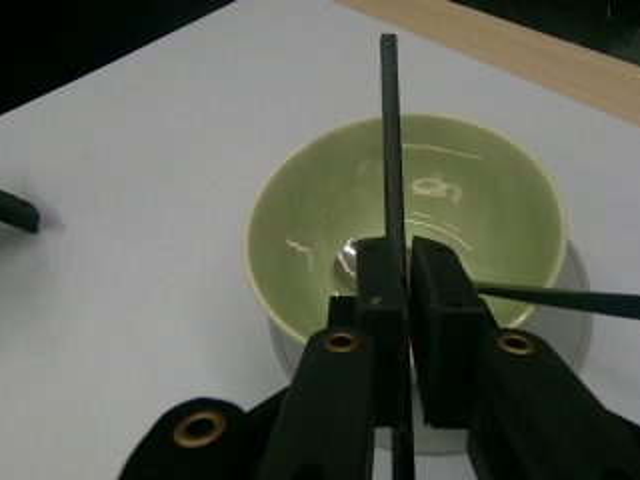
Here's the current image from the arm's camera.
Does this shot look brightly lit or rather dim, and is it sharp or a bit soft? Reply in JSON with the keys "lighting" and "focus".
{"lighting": "rather dim", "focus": "a bit soft"}
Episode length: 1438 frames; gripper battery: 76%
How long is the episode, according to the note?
The episode is 1438 frames long.
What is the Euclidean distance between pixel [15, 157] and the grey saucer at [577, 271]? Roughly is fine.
41 cm
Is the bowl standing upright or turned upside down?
Upright
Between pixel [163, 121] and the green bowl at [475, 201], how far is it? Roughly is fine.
26 cm
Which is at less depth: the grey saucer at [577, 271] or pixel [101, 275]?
The grey saucer at [577, 271]
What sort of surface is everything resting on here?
A plain, pale tabletop
